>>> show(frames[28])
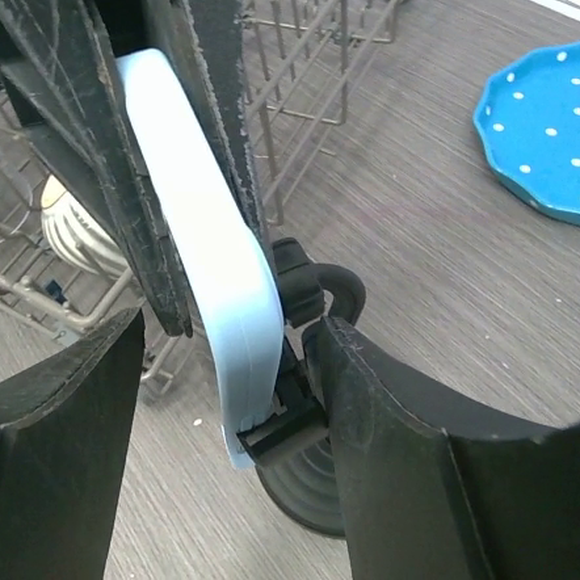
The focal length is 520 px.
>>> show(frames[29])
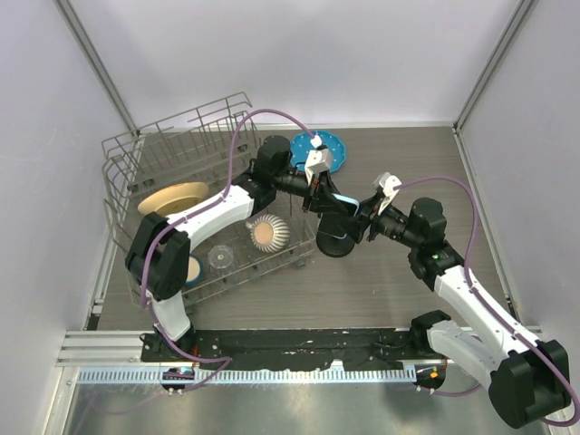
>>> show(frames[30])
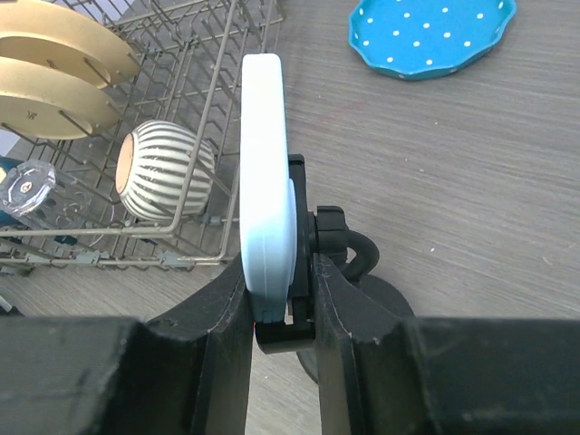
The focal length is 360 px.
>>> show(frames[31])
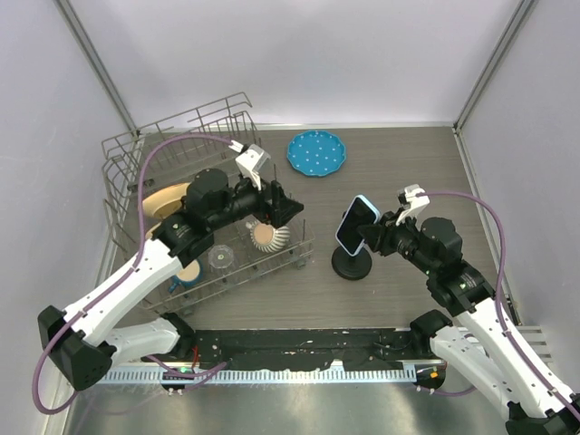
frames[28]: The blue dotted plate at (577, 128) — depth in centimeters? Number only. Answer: 41.2
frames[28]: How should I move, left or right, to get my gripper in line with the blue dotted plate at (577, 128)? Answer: right
